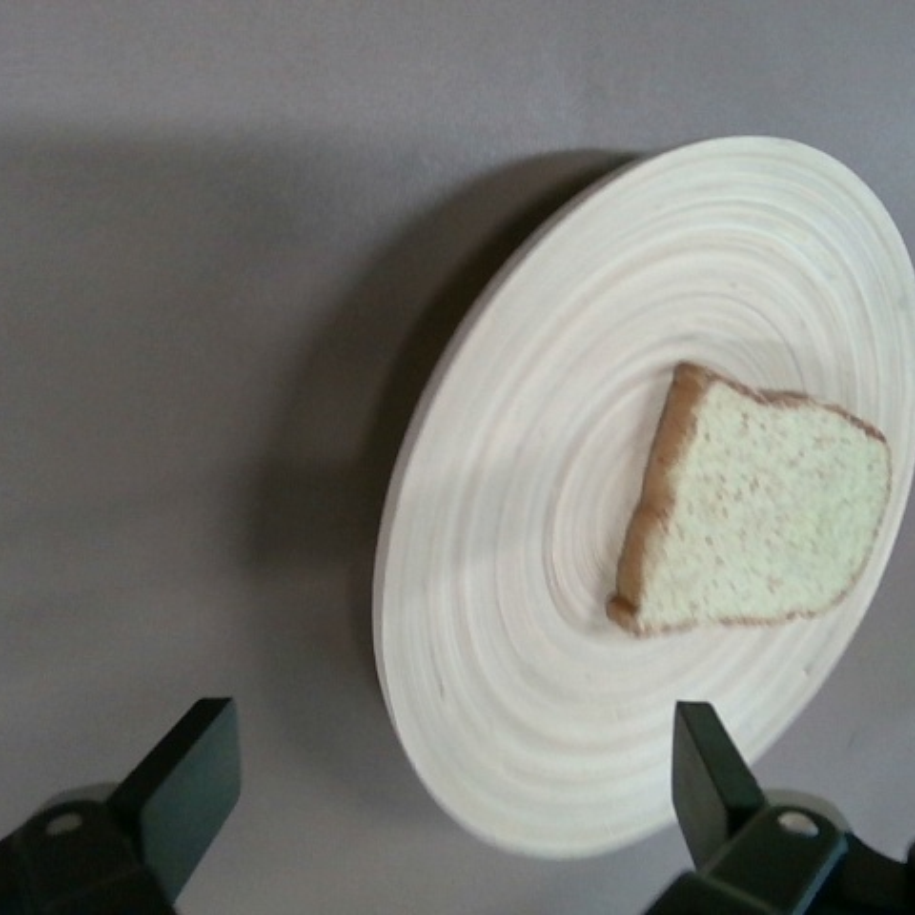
Operator: Ignoring left and right, is the bread at (755, 523) up or down from the plate at (738, 256) in the picture?
Robot: down
Operator: Is the bread at (755, 523) to the right of the fingers? Answer yes or no.
Robot: yes
Operator: Quick question: does the plate at (738, 256) need to move left to line up with the motionless gripper? Answer yes or no.
Robot: yes
